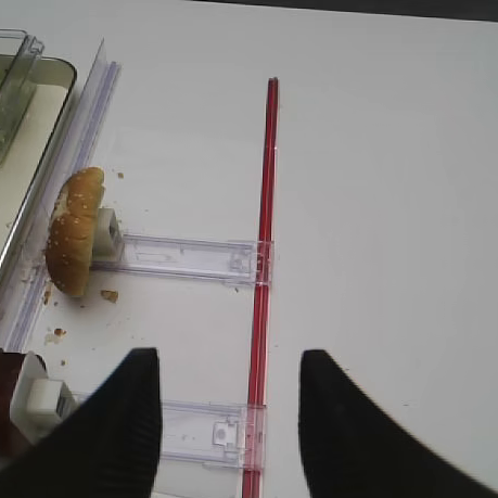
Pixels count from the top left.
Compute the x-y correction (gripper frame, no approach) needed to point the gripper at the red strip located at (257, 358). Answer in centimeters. Move 2.0 centimeters right and 13.2 centimeters down.
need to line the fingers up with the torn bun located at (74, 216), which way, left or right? Pretty sure it's left.
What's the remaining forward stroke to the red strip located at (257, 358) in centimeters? Around 20.9 centimeters to go.
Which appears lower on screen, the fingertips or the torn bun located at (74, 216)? In the image, the fingertips appear lower than the torn bun located at (74, 216).
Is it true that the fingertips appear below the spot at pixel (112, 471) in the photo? No.
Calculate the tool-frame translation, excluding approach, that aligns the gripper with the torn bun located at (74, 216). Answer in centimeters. Shift 9.7 centimeters left and 3.2 centimeters down.
